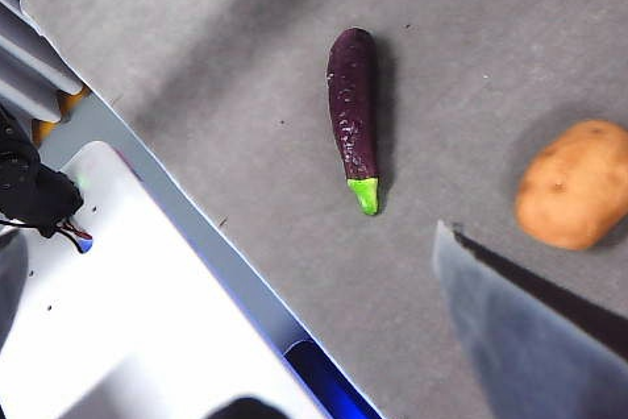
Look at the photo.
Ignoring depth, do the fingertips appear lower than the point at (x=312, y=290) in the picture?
Nope.
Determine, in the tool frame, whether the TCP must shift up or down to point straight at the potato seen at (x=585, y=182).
Go down.
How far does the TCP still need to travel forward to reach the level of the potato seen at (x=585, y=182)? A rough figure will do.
The potato seen at (x=585, y=182) is 213 millimeters ahead.
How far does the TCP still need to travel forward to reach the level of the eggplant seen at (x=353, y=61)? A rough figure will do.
The eggplant seen at (x=353, y=61) is 376 millimeters ahead.
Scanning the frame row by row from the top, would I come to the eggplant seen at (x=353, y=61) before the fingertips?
Yep.
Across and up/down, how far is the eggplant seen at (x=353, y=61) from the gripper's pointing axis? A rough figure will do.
You'd move 98 millimeters right and 57 millimeters down.
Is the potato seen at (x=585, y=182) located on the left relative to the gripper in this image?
nope
